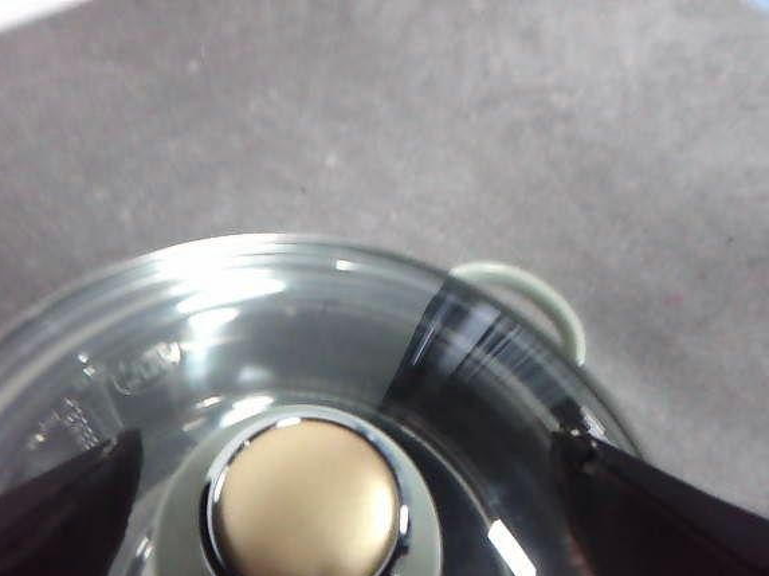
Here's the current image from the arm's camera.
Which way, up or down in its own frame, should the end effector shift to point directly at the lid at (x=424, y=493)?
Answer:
Down.
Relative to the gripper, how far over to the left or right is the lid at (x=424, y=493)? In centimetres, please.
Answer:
Right by 2.0 centimetres.
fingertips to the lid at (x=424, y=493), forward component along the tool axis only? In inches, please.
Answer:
0.7 inches.
